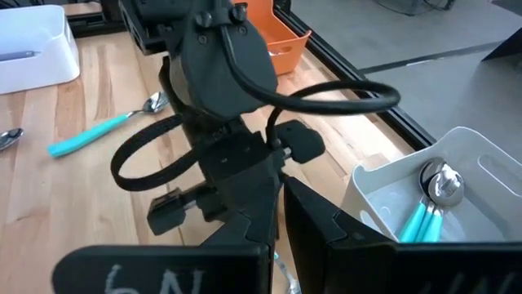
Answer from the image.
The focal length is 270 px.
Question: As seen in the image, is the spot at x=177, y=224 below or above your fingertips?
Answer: below

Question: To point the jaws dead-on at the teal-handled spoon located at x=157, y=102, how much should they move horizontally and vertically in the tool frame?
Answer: left 175 millimeters, then down 30 millimeters

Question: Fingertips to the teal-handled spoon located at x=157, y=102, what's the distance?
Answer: about 371 millimeters

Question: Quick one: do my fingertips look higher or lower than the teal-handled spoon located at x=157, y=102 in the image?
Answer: lower

